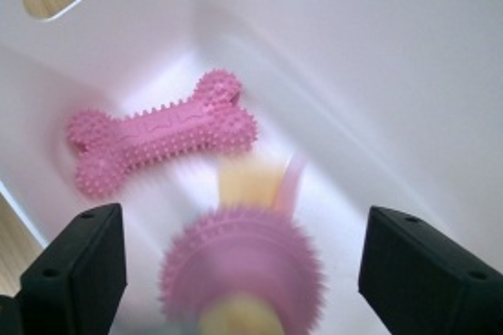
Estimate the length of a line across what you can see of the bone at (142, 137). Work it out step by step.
Real size: about 10.6 cm
Edge pixels: (78, 159), (241, 105)
Size in the image = sqrt((241 - 78)^2 + (159 - 105)^2) = 172 px
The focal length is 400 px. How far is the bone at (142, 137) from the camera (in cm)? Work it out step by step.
Distance from the camera = focal length * real size / size in the image = 400 * 10.6 / 172 = 24.7 cm
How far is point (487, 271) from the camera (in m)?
0.069
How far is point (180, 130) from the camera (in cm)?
24.2
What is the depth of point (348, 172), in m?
0.258
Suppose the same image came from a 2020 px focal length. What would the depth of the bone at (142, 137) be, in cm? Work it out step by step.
Distance from the camera = focal length * real size / size in the image = 2020 * 10.6 / 172 = 124.5 cm
